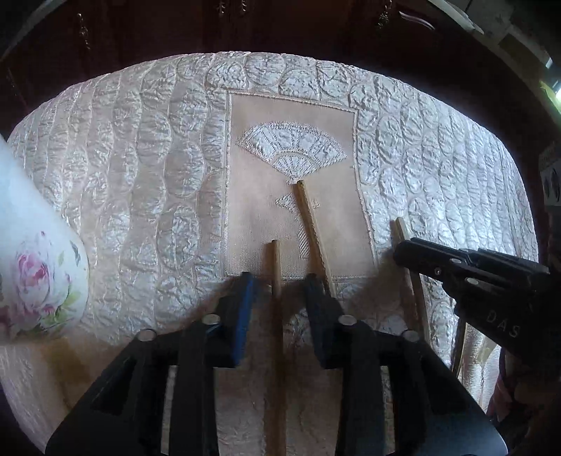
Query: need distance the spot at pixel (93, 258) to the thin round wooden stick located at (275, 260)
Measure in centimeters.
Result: I get 13.3 cm.
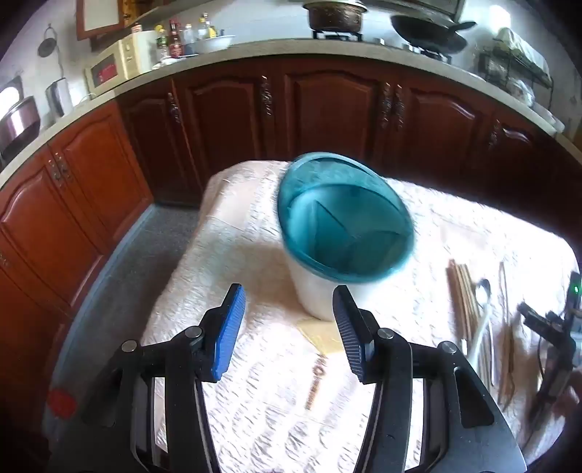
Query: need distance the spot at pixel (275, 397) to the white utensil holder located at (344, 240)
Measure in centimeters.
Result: I get 17.5 cm.
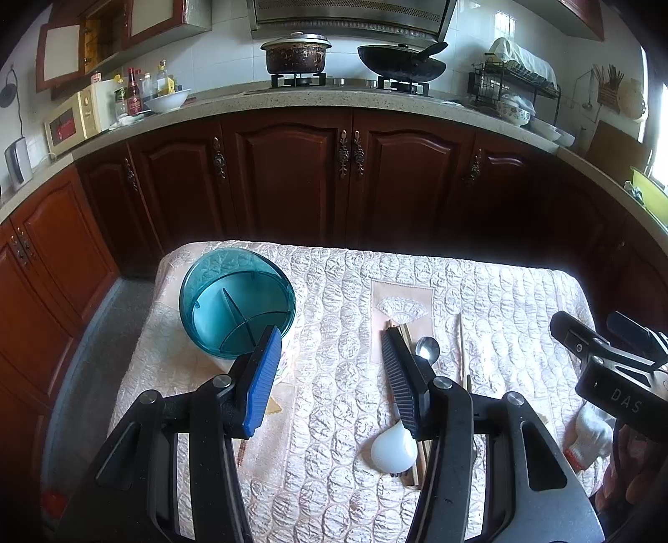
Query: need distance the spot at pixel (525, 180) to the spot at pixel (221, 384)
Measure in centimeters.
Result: I get 108.7 cm.
